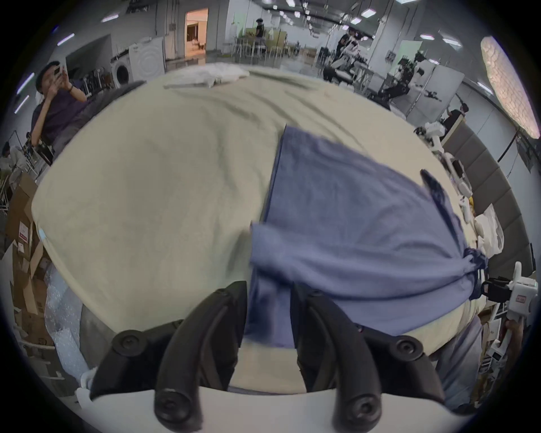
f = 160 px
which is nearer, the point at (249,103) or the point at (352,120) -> The point at (249,103).
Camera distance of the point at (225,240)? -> 15.6 cm.
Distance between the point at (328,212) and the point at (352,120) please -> 36.2 cm.
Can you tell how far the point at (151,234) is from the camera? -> 14.4 cm.
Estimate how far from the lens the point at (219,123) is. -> 25.1 cm.
